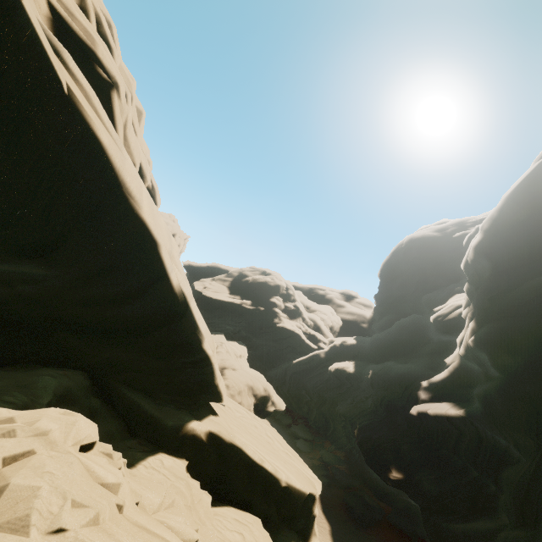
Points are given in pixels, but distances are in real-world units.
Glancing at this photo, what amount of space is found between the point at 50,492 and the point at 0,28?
6830 millimetres

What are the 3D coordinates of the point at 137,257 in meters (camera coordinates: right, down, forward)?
(-3.20, -0.31, 6.50)

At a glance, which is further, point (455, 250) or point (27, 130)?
point (455, 250)

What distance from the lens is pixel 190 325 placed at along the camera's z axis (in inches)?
298

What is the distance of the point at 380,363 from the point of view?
1694 inches

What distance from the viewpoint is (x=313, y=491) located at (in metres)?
10.1

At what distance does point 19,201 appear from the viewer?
16.9 feet

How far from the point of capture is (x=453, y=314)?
34219 mm

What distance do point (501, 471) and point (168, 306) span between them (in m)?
24.7

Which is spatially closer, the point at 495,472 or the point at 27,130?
the point at 27,130

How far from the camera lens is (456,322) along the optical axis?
33719 mm

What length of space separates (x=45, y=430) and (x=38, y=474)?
2.87 ft

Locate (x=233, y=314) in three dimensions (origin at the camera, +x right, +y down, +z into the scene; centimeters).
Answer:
(-740, 856, 5319)

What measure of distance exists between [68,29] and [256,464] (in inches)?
561

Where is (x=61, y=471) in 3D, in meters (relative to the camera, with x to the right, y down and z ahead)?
(-2.20, 2.10, 2.85)

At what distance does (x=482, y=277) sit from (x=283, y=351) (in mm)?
43220

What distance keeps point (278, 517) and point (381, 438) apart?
23850 mm

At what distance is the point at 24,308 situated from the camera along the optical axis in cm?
709

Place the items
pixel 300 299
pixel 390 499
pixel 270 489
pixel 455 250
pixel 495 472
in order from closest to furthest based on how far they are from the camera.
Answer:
1. pixel 270 489
2. pixel 495 472
3. pixel 390 499
4. pixel 455 250
5. pixel 300 299

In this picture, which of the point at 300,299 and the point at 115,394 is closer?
the point at 115,394

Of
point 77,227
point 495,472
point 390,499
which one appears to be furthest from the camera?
point 390,499

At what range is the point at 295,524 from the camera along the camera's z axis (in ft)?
31.3

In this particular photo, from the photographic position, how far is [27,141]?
495 cm
